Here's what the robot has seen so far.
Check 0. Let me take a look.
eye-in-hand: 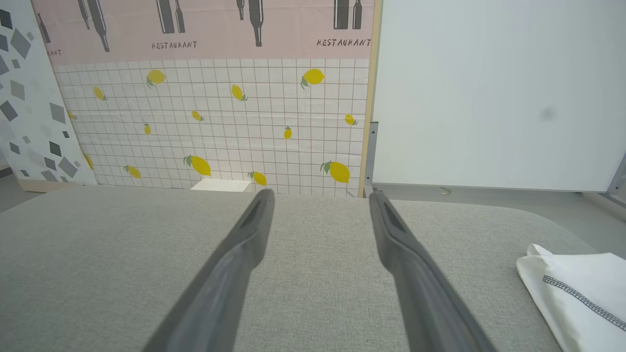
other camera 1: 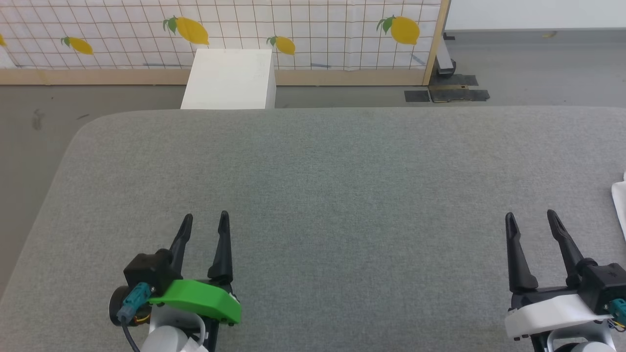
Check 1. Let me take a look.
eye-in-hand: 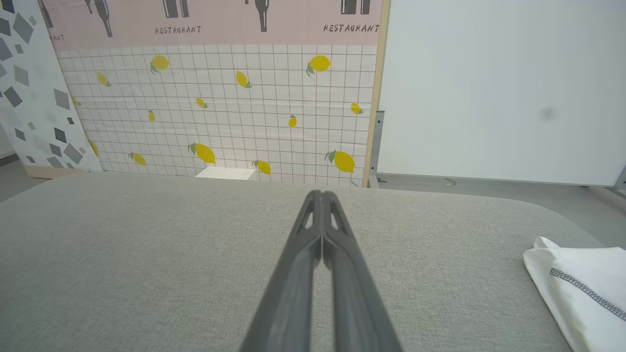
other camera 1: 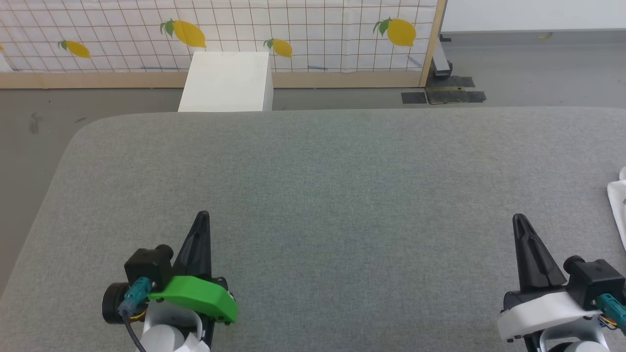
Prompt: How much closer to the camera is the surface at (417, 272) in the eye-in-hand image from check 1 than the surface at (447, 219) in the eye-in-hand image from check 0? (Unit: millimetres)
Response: 123 millimeters

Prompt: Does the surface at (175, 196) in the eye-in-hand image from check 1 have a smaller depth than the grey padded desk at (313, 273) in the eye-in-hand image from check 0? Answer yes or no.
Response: no

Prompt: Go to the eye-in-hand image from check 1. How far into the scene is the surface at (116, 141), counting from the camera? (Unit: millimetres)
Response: 1070 millimeters

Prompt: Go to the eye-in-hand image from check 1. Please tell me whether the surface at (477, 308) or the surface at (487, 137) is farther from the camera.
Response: the surface at (487, 137)

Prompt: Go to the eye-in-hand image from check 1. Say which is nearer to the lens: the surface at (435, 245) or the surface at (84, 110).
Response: the surface at (435, 245)

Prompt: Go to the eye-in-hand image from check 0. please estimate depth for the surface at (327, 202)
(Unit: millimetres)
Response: 442 millimeters

